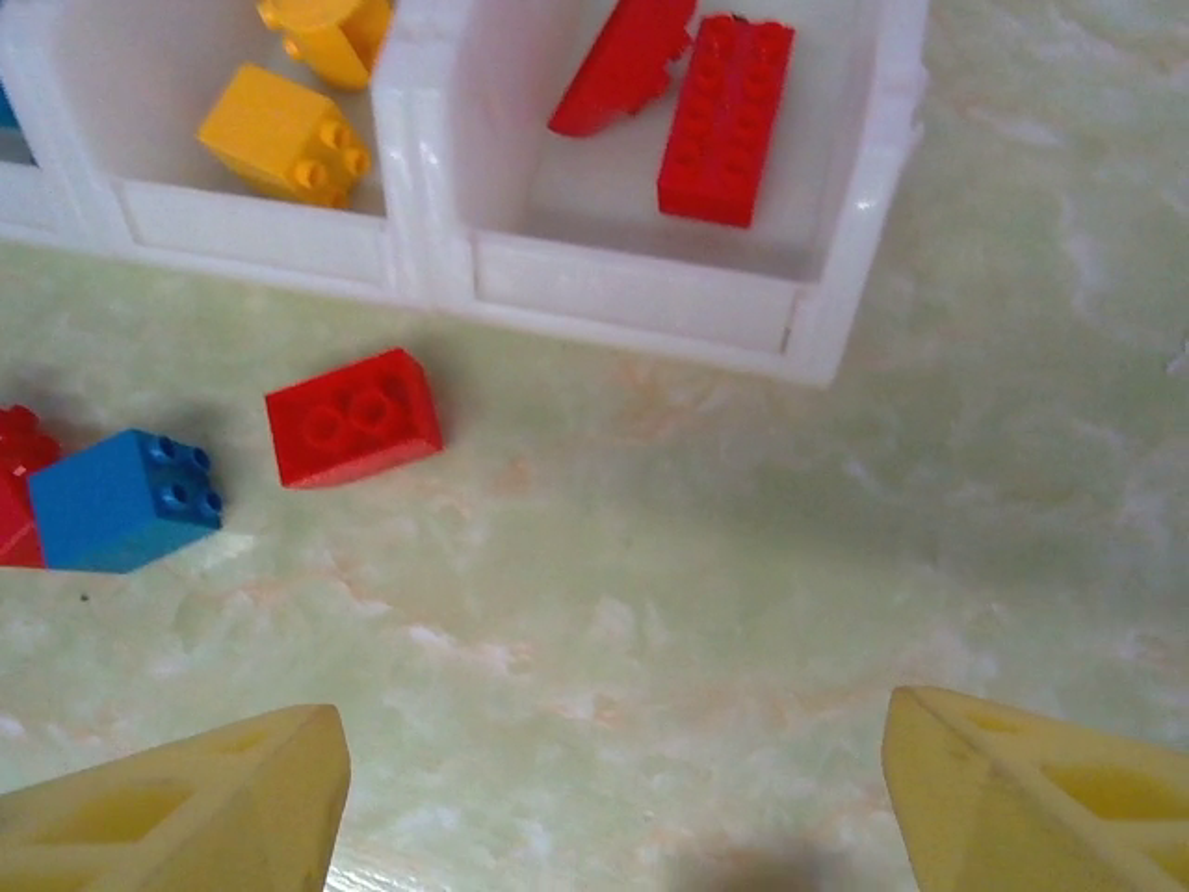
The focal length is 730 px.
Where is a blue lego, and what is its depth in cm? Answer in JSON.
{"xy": [130, 500], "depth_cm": 22.0}
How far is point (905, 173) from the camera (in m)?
0.241
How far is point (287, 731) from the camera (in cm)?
8.1
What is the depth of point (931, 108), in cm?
24.5
